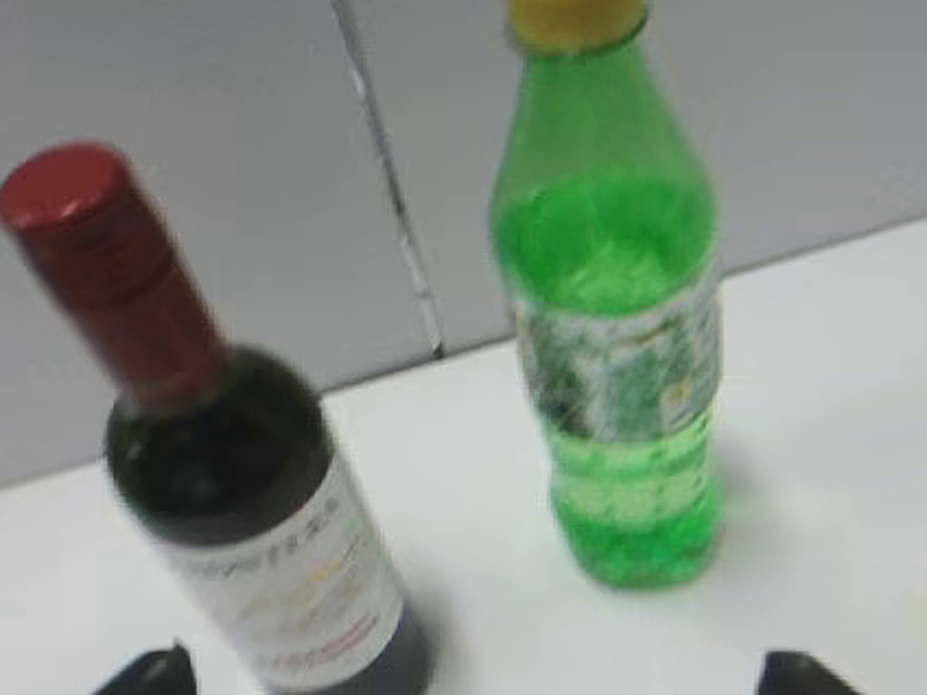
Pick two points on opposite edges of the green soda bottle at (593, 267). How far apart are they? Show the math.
Actual size ≈ 6.2 cm
Opposite edges: (503, 271), (717, 263)
Apparent size = √((717 − 503)² + (271 − 263)²) = 214 px
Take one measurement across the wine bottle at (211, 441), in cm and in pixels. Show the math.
Actual size ≈ 6.0 cm
Opposite edges: (126, 504), (299, 378)
Apparent size = √((299 − 126)² + (504 − 378)²) = 214 px
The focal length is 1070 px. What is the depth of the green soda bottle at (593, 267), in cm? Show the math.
Depth = focal length × actual size / apparent size = 1070 × 6.2 / 214 = 31.0 cm
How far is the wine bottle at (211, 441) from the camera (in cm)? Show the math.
Depth = focal length × actual size / apparent size = 1070 × 6.0 / 214 = 30.0 cm
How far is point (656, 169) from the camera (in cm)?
29.2
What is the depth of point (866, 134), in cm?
51.5
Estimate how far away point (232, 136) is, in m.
0.45
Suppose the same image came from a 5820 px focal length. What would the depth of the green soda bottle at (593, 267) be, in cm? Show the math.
Depth = focal length × actual size / apparent size = 5820 × 6.2 / 214 = 168.6 cm
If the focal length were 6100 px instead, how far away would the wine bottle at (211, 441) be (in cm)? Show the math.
Depth = focal length × actual size / apparent size = 6100 × 6.0 / 214 = 171.0 cm
